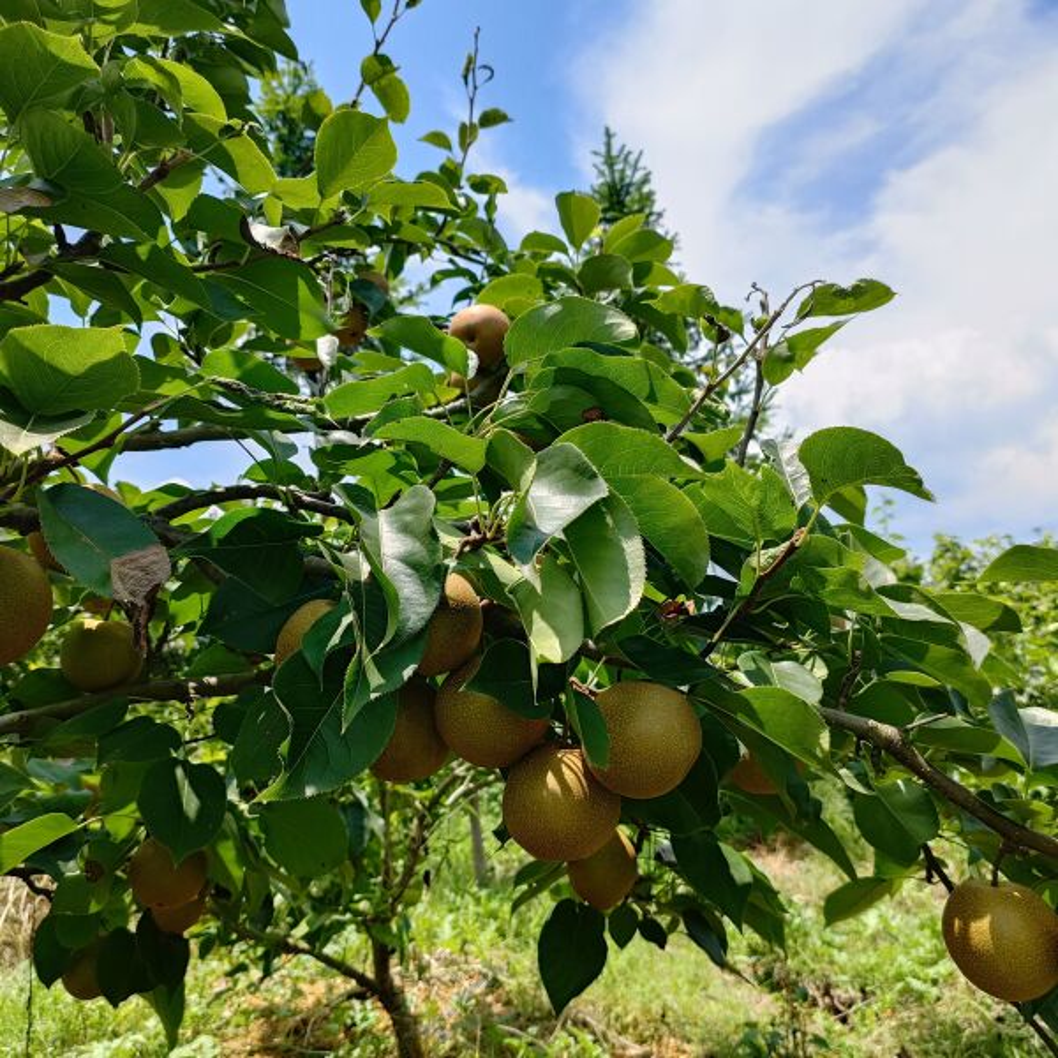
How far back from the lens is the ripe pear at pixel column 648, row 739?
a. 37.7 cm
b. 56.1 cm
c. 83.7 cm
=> c
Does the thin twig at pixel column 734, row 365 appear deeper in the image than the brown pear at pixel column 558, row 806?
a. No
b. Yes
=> b
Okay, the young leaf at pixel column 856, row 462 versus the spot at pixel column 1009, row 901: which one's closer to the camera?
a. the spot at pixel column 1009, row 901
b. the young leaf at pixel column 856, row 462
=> b
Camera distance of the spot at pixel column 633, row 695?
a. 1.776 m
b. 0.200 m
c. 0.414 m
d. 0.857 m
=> d
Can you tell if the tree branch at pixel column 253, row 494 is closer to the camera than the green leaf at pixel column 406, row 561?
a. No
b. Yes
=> a
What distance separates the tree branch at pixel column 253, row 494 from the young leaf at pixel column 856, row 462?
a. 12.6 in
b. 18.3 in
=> b
